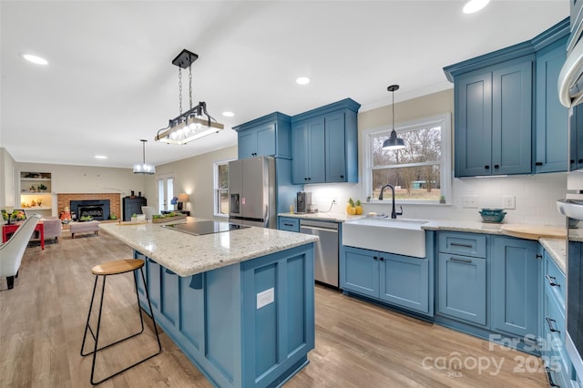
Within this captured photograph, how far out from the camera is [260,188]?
3.60 m

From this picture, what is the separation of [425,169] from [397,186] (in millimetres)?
377

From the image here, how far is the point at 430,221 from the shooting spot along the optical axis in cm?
266

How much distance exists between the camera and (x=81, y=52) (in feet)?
6.56

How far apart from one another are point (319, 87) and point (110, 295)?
3.60 metres

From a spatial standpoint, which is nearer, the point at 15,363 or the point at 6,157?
the point at 15,363

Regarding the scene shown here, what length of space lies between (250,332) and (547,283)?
189cm

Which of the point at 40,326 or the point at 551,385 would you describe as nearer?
the point at 551,385

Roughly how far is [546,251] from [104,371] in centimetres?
312

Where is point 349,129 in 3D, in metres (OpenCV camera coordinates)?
(0.78, -0.87, 3.26)

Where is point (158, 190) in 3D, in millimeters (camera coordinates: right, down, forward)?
(-5156, -123, 9305)

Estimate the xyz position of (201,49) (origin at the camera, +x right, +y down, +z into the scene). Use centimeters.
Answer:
(-74, -119, 198)

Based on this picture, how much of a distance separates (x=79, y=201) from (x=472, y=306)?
11.6 metres

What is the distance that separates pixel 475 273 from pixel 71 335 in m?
3.56

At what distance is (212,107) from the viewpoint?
3.34 metres

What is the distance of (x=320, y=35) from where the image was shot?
1853mm

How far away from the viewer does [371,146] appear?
333cm

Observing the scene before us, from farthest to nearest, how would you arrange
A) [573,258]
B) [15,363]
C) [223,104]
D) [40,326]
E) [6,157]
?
[6,157]
[223,104]
[40,326]
[15,363]
[573,258]

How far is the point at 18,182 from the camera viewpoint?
25.0ft

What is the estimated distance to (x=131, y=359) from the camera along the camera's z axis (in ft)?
6.00

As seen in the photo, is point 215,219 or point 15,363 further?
point 215,219

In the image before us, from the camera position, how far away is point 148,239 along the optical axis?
173cm

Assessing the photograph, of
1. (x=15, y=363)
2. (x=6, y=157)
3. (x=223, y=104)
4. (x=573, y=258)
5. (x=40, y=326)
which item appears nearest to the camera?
(x=573, y=258)
